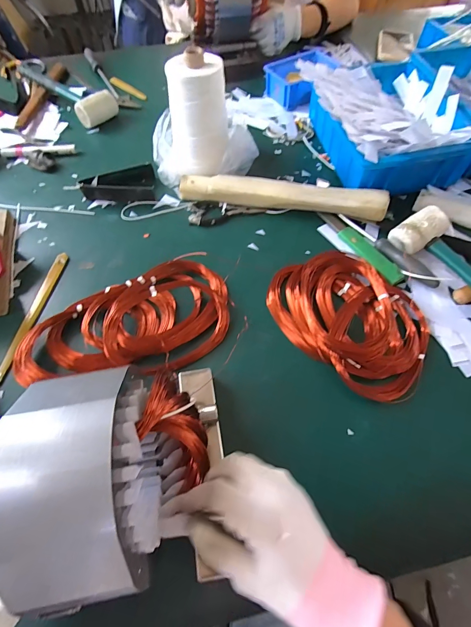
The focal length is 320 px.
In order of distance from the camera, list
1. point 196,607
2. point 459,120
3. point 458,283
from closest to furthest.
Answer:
point 196,607 → point 458,283 → point 459,120

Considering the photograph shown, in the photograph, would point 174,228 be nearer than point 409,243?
No

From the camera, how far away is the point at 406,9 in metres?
1.927

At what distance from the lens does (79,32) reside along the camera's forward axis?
2014 mm

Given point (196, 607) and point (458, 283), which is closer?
point (196, 607)

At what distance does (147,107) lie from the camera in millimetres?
722

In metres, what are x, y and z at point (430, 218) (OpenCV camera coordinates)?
(0.275, -0.134, 0.453)

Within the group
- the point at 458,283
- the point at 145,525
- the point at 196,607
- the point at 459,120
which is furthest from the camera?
the point at 459,120

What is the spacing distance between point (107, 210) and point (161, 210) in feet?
0.314

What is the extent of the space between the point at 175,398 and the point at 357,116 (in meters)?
0.505

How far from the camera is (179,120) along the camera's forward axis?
515 millimetres

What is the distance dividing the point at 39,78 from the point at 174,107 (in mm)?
448

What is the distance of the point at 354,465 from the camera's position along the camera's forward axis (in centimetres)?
35.1

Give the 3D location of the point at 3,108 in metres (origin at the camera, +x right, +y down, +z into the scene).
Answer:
(-0.502, -0.445, 0.696)

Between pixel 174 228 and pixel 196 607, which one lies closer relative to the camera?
pixel 196 607

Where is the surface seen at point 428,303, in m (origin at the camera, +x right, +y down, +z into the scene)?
(0.265, -0.014, 0.443)

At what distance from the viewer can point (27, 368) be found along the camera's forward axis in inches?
15.68

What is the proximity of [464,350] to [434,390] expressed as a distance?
0.238 feet

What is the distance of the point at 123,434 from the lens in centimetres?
21.6

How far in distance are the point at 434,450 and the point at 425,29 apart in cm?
92.0

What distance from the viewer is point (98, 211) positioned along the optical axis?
55.6 cm

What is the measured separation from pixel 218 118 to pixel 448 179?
38.8cm

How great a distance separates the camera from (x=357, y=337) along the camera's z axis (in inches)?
16.68
